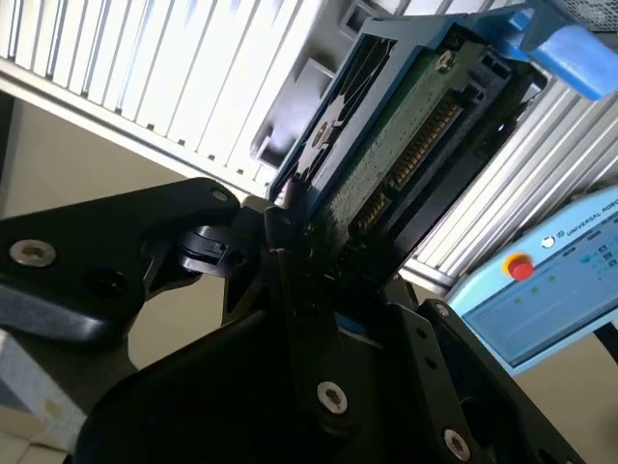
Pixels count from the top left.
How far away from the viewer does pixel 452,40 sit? approximately 10.0 centimeters
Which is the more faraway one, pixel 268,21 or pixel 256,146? pixel 256,146
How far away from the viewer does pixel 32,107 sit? approximately 124.5 centimeters
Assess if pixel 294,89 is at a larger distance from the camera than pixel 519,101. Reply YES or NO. YES
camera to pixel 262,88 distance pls approximately 44.7 centimeters
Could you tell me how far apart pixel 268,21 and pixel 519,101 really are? approximately 38.8 centimeters
